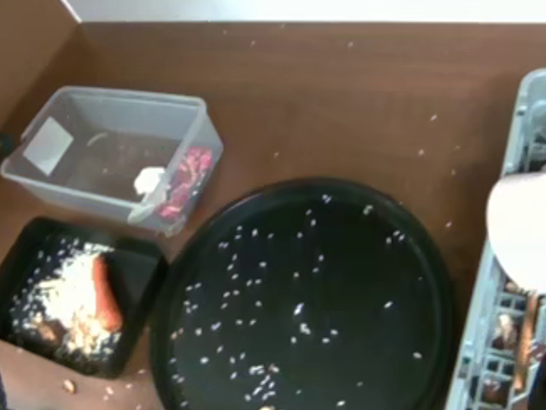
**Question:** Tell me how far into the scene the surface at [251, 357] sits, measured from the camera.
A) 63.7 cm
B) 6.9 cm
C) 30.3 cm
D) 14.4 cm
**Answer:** A)

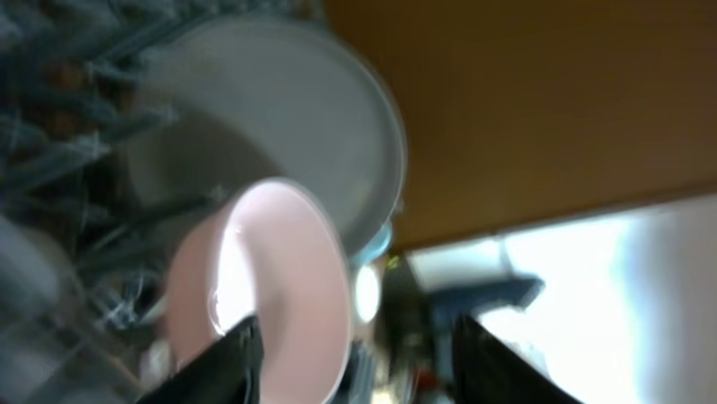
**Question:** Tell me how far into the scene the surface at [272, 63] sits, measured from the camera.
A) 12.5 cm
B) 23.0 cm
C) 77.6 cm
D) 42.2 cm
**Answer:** B)

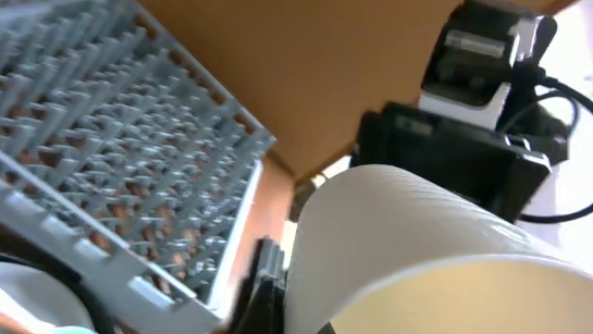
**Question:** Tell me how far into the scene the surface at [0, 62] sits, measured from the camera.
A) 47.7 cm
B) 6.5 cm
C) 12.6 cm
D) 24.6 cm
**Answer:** A)

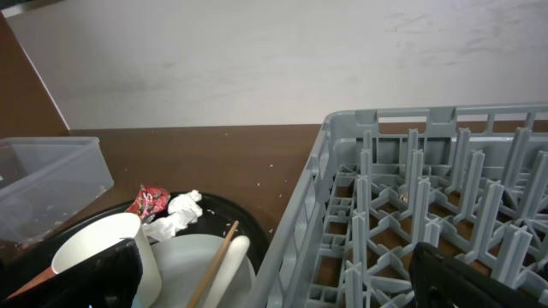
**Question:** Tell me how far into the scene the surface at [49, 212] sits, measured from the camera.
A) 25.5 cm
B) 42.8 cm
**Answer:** B)

